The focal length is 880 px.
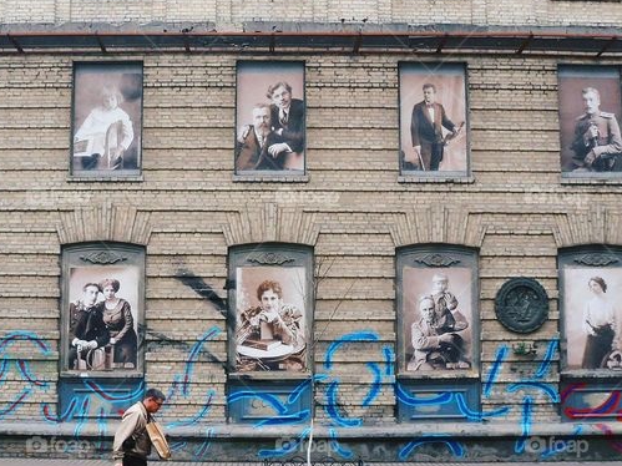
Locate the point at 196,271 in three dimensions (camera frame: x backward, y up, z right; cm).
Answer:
(-1607, -70, -210)

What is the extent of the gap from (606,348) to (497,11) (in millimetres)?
6652

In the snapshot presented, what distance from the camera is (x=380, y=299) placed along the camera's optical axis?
52.9ft

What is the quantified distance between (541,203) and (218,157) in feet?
19.9

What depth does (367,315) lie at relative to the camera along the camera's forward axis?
1602 cm

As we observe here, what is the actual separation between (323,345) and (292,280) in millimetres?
1315

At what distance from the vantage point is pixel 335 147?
54.2 feet

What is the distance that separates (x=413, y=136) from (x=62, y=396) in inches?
317

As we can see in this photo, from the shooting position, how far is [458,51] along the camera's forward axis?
1689 centimetres

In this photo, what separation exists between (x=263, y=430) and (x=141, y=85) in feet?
22.3

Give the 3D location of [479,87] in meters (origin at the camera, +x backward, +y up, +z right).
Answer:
(-16.89, 2.72, 3.16)

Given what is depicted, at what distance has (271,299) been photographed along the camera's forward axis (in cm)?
1610

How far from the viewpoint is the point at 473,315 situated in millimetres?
16332

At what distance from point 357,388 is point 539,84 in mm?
6688

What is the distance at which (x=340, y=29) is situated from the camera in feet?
54.4

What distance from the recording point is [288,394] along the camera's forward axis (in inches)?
624

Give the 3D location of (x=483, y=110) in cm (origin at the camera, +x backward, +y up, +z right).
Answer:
(-1683, 229, 322)

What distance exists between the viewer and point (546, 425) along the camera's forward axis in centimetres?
1588
